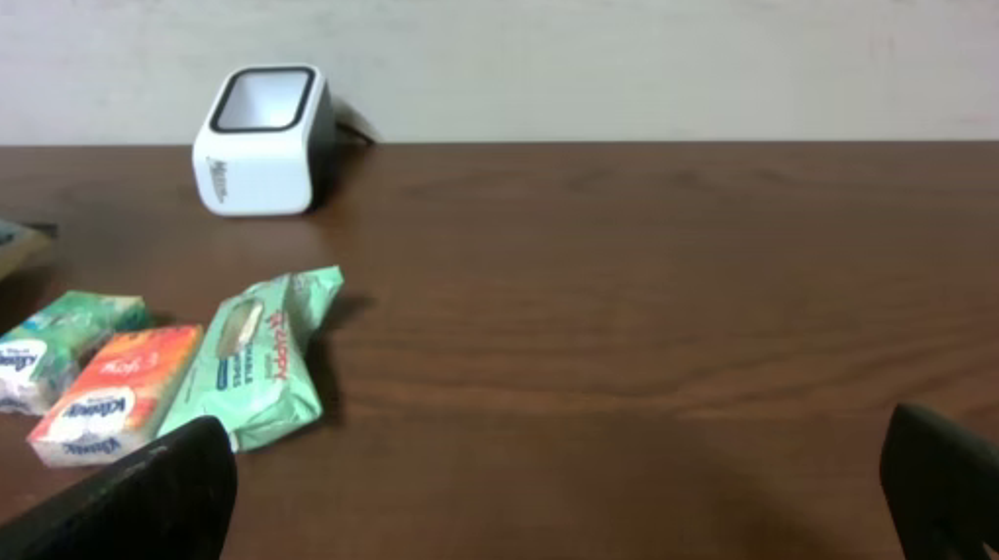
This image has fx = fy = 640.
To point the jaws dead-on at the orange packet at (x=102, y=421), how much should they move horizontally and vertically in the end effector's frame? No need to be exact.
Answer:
left: 20cm; down: 12cm
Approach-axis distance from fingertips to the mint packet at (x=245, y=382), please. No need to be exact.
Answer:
17cm
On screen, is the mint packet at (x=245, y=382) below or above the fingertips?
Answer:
above
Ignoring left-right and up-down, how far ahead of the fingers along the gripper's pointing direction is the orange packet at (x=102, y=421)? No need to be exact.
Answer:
15cm
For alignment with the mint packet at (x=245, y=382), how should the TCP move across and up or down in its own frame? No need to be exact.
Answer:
left: 14cm; down: 11cm
